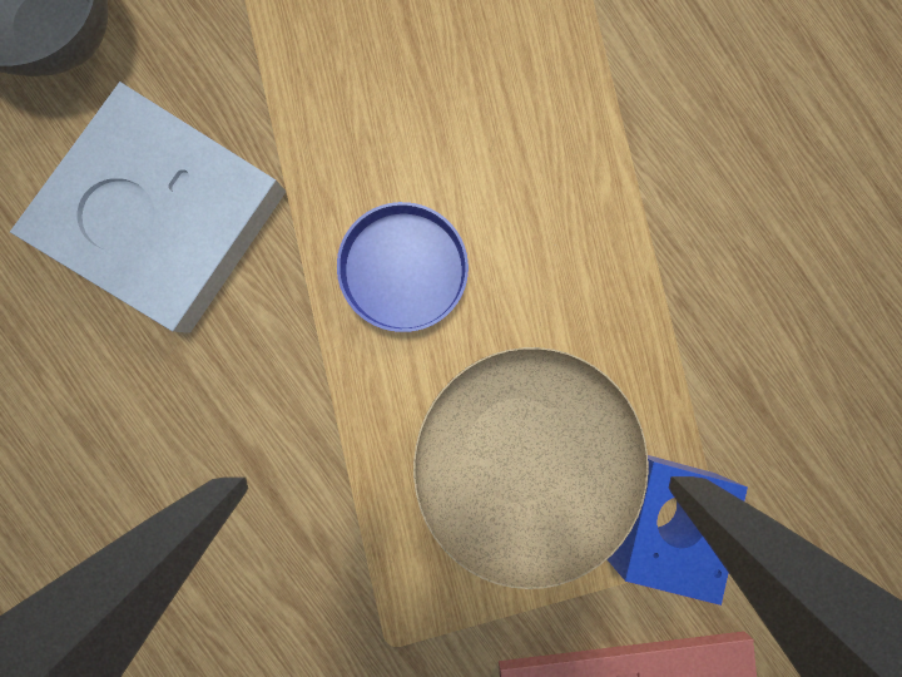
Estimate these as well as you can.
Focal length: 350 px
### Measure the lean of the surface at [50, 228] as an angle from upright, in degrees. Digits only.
90

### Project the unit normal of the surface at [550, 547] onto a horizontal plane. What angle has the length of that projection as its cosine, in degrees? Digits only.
49

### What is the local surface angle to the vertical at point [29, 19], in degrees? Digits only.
90

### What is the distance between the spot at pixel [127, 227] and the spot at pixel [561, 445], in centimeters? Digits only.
36

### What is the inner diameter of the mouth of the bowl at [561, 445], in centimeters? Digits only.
16

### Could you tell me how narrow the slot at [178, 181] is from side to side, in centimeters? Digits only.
1

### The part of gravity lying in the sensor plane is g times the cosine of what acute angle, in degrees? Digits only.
86

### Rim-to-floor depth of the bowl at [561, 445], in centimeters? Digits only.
4

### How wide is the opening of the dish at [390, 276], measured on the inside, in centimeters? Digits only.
9

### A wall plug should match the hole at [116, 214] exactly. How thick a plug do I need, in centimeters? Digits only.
5

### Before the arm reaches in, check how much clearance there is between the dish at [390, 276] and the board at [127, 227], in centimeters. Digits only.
6

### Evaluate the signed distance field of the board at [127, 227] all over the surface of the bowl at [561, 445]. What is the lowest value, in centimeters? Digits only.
18

